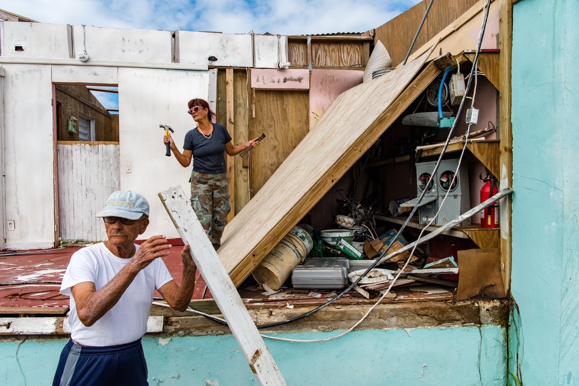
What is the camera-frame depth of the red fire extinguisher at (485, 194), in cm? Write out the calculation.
Edge pixels: (488, 173), (489, 228)
True size parallel to the image plane ≈ 39.1 cm
Size in pixels = √((489 − 488)² + (228 − 173)²) = 55 px
Focal length ≈ 340 px
Distance from the camera = focal length × true size ÷ size in pixels = 340 × 39.1 ÷ 55 = 241.7 cm
